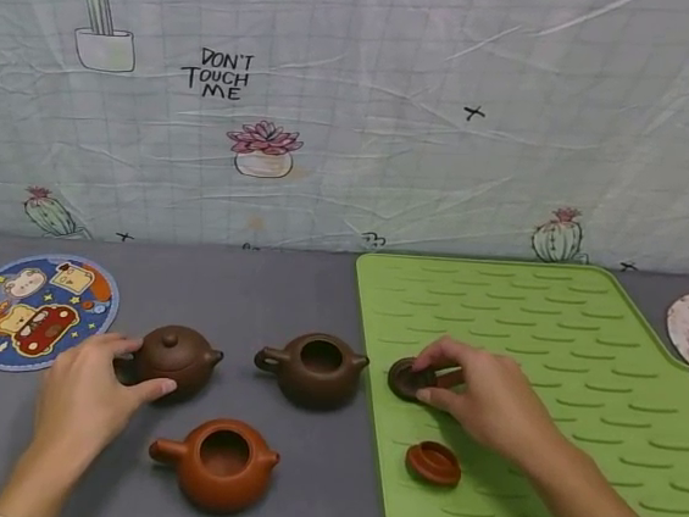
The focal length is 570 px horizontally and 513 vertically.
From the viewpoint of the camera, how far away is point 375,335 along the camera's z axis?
2.119 feet

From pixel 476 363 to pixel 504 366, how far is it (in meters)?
0.023

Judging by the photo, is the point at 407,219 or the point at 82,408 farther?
the point at 407,219

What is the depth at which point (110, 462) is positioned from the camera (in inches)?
19.25

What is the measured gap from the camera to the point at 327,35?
535 mm

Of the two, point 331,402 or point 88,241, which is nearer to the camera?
point 331,402

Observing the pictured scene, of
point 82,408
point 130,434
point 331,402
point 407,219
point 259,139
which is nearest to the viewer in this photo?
point 82,408

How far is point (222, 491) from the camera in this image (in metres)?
0.463

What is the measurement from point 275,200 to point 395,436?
12.45 inches

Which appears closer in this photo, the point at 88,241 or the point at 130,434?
the point at 130,434

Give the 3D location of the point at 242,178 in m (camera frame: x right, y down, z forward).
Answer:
(-0.120, -0.105, 0.664)

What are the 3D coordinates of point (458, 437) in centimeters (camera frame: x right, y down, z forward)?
(9.8, 17.8, 56.8)

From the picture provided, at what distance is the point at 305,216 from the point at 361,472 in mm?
329

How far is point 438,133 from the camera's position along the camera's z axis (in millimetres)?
639

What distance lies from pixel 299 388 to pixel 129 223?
332mm

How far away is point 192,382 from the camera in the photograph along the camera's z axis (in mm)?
543

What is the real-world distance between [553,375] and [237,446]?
0.332 metres

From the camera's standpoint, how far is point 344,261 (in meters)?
0.774

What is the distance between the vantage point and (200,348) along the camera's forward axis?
54.2 centimetres

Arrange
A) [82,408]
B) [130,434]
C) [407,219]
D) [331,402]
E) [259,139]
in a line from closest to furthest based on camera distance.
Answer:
[82,408] → [130,434] → [331,402] → [259,139] → [407,219]

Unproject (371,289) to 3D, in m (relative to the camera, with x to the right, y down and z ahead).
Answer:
(0.029, 0.039, 0.692)

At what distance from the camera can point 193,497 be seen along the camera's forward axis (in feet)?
1.545

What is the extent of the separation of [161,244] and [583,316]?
0.509 meters
